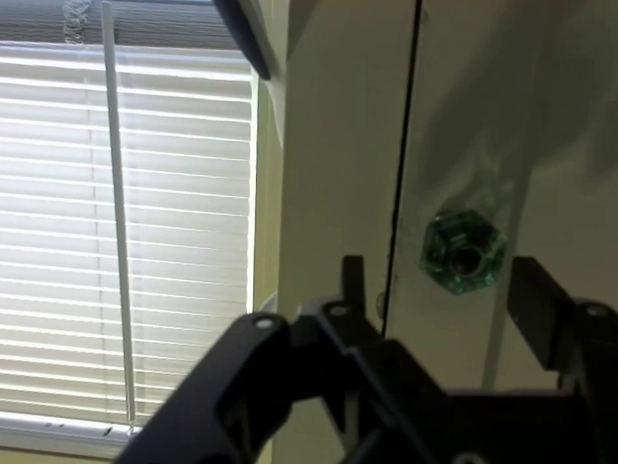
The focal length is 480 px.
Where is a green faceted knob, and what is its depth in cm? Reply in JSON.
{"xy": [464, 244], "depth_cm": 17.5}
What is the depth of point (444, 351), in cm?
20.1
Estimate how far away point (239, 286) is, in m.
0.535
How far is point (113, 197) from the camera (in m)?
0.516
